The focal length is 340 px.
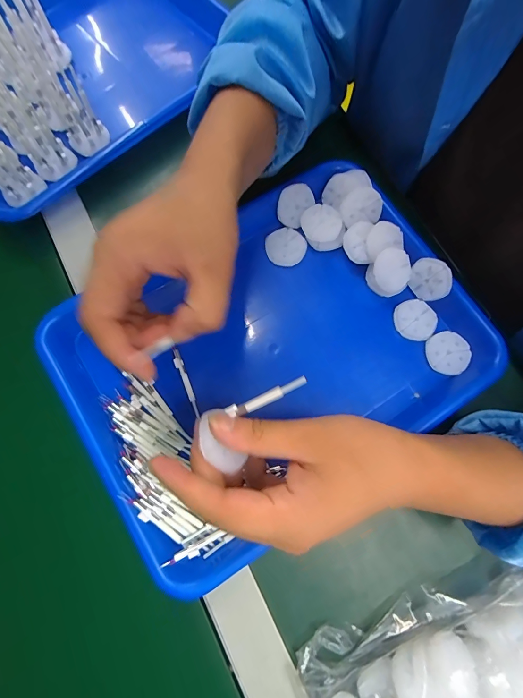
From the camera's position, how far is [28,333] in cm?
67.3

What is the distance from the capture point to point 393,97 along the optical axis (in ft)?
0.974

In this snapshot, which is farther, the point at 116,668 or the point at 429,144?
the point at 116,668

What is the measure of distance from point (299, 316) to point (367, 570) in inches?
8.90

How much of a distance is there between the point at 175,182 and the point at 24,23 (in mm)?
310

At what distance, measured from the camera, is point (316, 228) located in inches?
12.55

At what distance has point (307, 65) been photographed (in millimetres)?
265

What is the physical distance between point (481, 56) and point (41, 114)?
0.377 meters

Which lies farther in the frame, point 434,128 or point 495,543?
point 434,128

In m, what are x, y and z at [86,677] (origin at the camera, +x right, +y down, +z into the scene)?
(-0.290, 0.543, 0.567)

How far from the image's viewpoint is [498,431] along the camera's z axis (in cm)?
25.2

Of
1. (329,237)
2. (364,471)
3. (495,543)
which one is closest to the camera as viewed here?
(364,471)

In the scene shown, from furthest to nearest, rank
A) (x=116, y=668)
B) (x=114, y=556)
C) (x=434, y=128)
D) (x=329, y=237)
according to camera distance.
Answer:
(x=114, y=556) → (x=116, y=668) → (x=329, y=237) → (x=434, y=128)

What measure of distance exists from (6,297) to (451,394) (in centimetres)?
70.3

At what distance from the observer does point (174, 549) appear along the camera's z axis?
25.4cm

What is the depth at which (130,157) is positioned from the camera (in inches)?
14.15

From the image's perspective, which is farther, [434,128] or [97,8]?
[97,8]

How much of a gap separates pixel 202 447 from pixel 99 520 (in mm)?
698

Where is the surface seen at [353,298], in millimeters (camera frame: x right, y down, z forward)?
(90, -49, 335)

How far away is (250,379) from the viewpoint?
12.39 inches

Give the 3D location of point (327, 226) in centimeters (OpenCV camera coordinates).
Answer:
(6.1, -11.4, 32.0)

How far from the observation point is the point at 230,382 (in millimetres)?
308

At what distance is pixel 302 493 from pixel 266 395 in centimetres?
5.8
